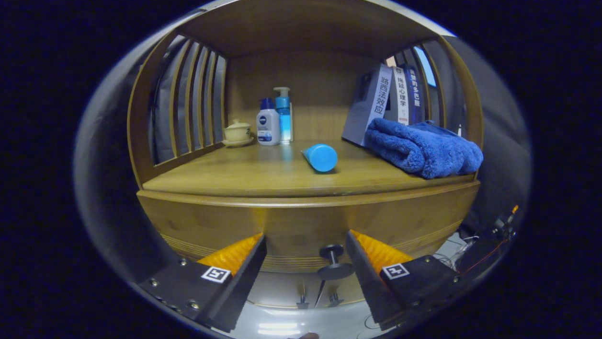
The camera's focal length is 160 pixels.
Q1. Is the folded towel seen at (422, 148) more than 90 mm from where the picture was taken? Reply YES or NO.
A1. YES

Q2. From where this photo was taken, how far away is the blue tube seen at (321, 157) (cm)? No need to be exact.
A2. 18 cm

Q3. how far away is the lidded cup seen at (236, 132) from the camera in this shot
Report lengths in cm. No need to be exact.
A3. 37 cm

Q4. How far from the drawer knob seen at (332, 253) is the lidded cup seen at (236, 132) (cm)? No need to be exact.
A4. 37 cm

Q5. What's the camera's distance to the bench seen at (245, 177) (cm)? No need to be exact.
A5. 17 cm

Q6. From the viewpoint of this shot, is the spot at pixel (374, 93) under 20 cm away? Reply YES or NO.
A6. NO

